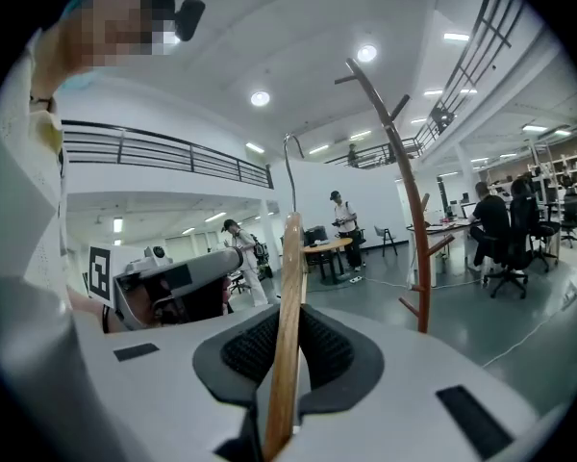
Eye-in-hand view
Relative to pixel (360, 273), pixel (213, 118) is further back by 0.98 m.
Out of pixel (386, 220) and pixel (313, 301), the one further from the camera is pixel (386, 220).
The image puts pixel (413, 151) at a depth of 4.57 m.
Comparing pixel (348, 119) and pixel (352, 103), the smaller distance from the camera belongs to pixel (352, 103).
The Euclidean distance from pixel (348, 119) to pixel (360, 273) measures 7.63 m.
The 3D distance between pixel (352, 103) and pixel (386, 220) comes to 5.54 m.
